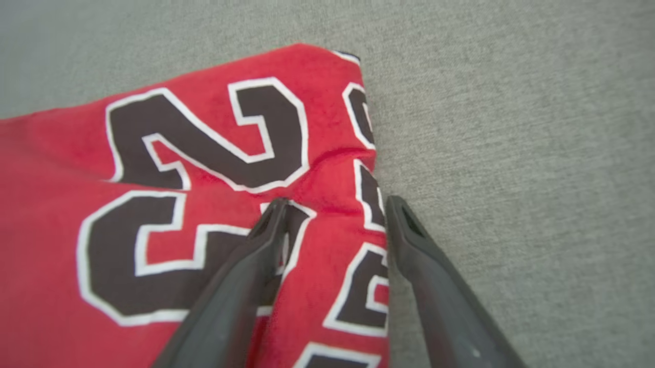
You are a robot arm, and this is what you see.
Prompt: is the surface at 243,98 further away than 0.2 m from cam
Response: No.

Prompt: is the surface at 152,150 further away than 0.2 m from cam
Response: No.

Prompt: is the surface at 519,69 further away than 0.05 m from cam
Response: Yes.

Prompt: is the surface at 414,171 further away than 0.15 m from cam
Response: No.

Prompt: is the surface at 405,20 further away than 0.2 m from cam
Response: No.

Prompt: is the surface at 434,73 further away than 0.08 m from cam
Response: Yes.

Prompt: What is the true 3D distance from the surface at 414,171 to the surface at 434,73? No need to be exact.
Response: 0.05 m.

